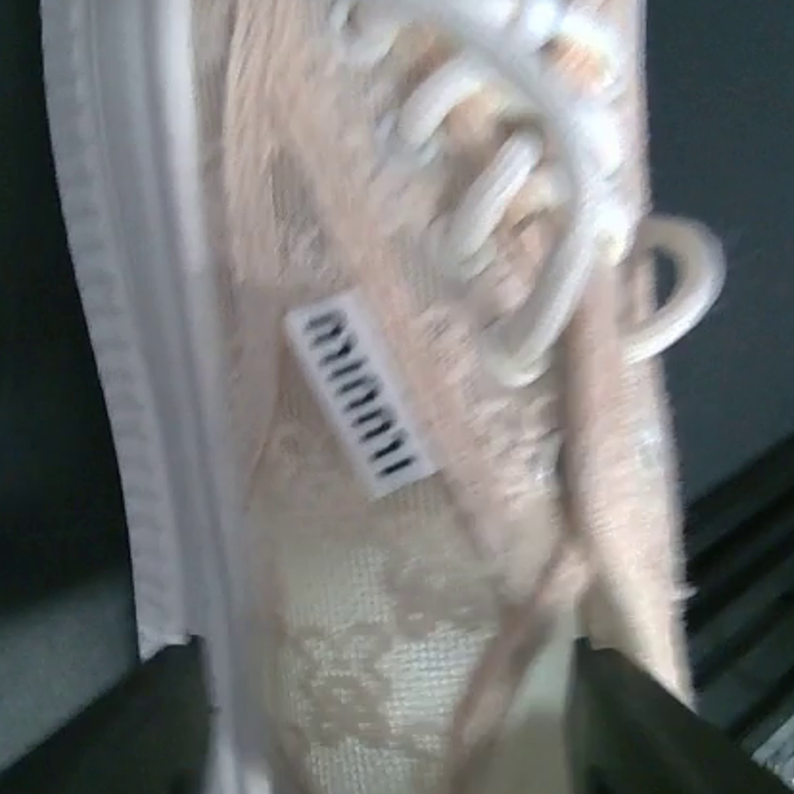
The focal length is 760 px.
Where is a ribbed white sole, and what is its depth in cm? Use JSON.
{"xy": [119, 60], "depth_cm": 9.7}
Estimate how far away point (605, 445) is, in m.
0.102
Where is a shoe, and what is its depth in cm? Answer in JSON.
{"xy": [367, 238], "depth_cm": 9.8}
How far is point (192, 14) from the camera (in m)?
0.091
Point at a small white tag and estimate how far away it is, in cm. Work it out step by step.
Pixel: (336, 344)
Opposite edges: (318, 304), (404, 487)
Size in the image = sqrt((404 - 318)^2 + (487 - 304)^2) = 202 px
Physical size ≈ 2.7 cm
Distance = focal length * physical size / size in the image = 760 * 2.7 / 202 = 10.2 cm
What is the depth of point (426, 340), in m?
0.099
